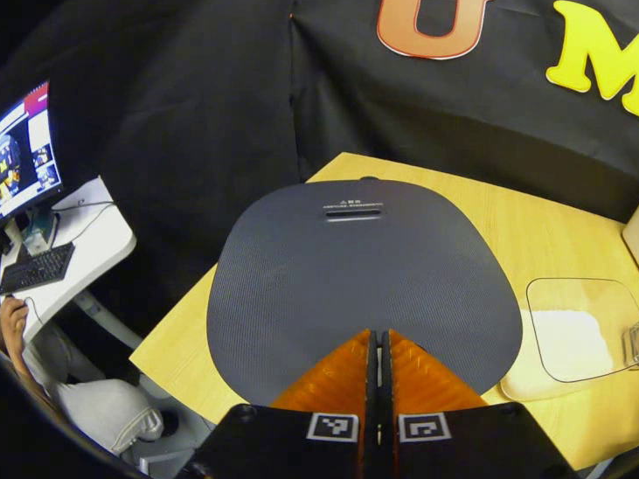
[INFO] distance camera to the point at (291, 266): 186 mm
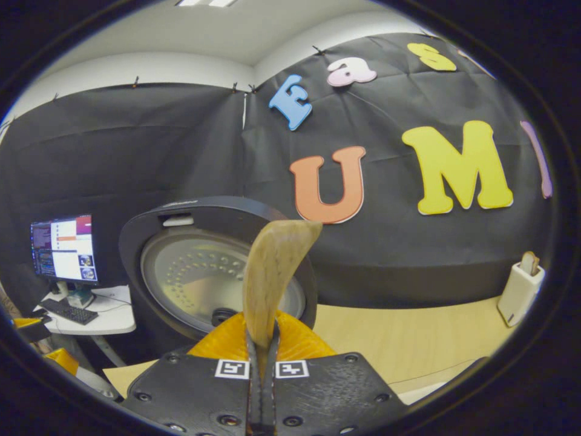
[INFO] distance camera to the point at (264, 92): 1040 mm
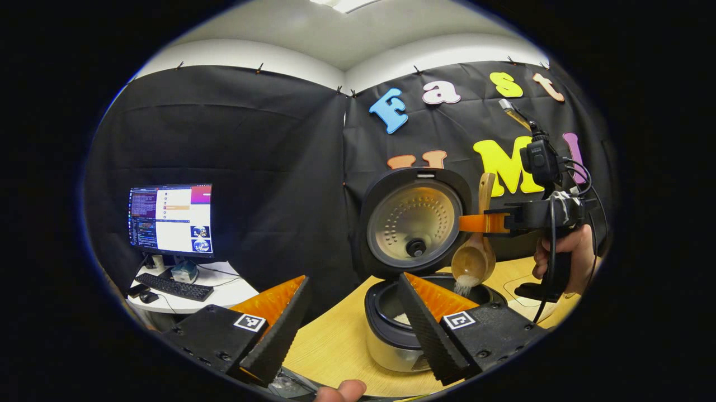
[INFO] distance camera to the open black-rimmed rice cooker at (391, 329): 184 mm
